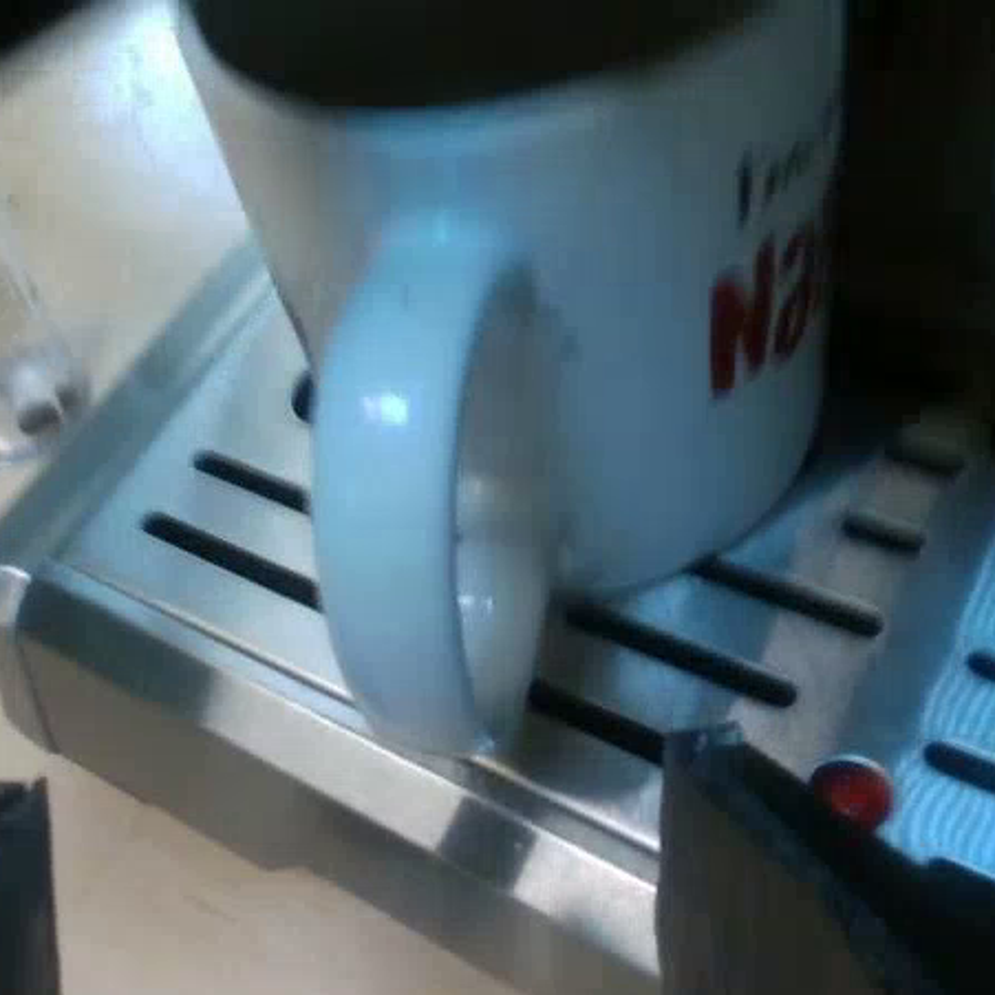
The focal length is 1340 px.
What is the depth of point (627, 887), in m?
0.187
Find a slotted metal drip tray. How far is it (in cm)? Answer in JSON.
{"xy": [146, 594], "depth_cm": 23.6}
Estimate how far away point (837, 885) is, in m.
0.088
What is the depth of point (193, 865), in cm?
26.6
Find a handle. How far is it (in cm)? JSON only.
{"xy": [431, 484], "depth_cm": 13.7}
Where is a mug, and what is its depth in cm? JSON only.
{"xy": [537, 219], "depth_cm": 14.9}
